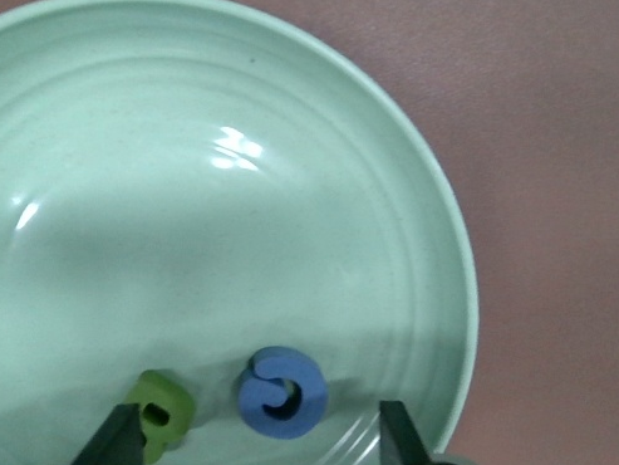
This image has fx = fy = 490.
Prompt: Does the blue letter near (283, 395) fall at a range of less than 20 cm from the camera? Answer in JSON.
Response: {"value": true}

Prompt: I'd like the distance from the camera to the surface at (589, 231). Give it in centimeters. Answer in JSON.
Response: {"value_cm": 17.5}

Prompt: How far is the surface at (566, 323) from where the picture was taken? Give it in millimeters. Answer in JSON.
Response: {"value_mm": 180}

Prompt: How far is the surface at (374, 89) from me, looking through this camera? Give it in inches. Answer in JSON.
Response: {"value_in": 5.3}

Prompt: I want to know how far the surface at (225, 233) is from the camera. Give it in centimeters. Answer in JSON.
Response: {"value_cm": 16.2}

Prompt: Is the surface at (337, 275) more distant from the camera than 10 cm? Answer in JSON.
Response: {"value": true}

